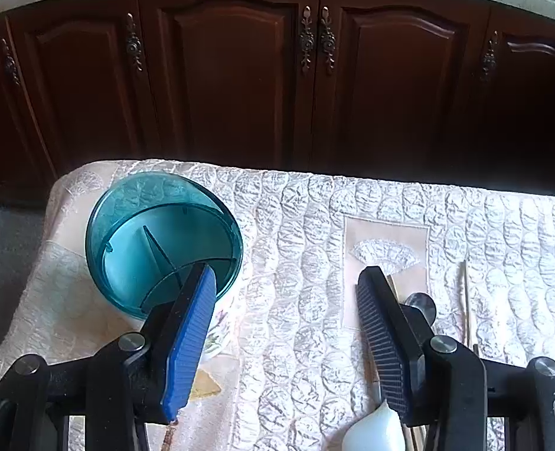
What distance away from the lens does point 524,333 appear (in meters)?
0.331

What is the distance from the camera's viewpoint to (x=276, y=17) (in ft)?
2.260

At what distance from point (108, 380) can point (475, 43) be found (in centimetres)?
91.8

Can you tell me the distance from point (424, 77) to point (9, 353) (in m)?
0.933

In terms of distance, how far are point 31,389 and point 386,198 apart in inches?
15.87

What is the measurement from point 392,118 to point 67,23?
0.855 metres

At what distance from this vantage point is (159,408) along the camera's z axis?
69 mm

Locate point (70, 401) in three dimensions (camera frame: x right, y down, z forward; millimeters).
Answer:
(-48, 42, 68)

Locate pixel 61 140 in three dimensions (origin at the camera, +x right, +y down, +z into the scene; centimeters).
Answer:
(-65.1, -23.9, 93.5)

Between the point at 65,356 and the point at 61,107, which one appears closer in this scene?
the point at 65,356

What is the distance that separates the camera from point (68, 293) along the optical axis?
0.356m

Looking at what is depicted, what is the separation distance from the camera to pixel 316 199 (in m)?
0.418

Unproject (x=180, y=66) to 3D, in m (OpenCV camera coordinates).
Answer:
(-0.232, -0.370, 0.777)

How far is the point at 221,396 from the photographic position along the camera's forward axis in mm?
303

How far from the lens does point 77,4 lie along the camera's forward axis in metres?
0.643

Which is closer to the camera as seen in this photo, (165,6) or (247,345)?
(247,345)

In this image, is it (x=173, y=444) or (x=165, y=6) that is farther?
(x=165, y=6)

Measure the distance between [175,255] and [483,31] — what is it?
0.819 metres

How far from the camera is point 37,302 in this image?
13.52 inches

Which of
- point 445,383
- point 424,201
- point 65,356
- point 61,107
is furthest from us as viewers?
point 61,107

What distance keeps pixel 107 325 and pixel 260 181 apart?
239mm

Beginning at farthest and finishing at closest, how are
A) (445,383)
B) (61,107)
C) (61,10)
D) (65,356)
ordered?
1. (61,107)
2. (61,10)
3. (65,356)
4. (445,383)

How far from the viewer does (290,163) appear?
0.972 metres
